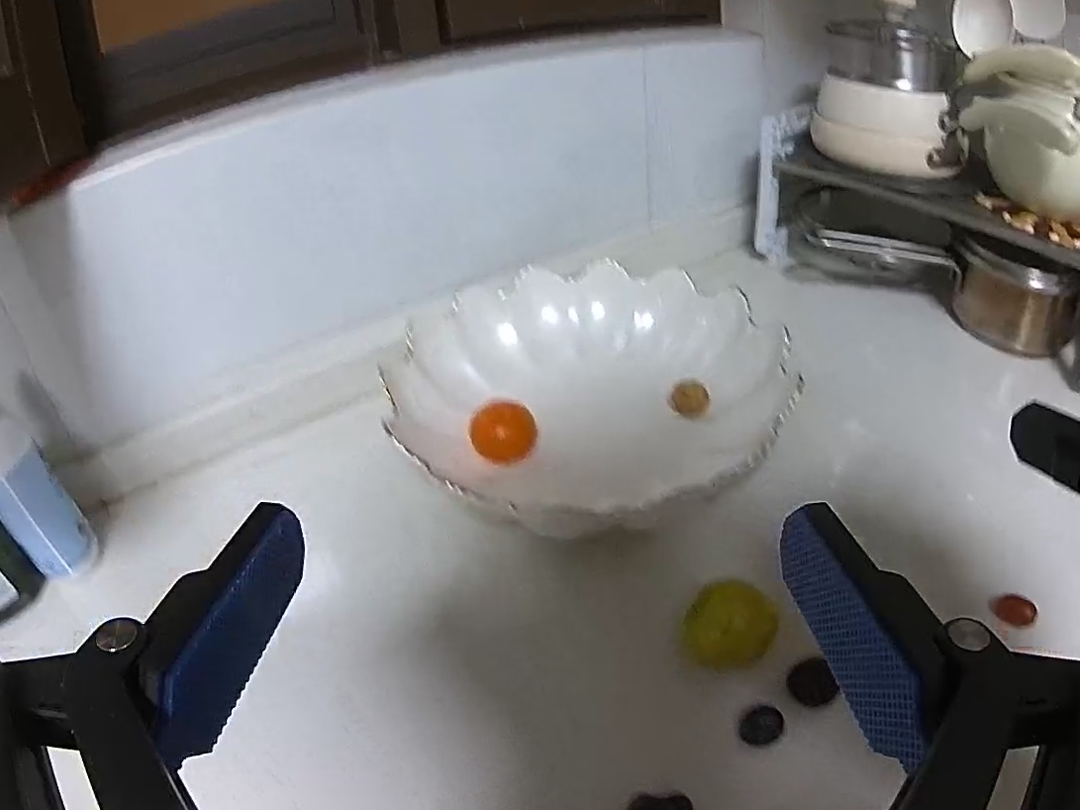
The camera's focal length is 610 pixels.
### If the orange fruit at (503,431) should be pushed away from the small tan fruit at (689,397), do the fingers go on its left or right side in the camera image?
right

### If the photo were rotated 180 degrees, which side of the small tan fruit at (689,397) would the orange fruit at (503,431) be on, right or left?
right

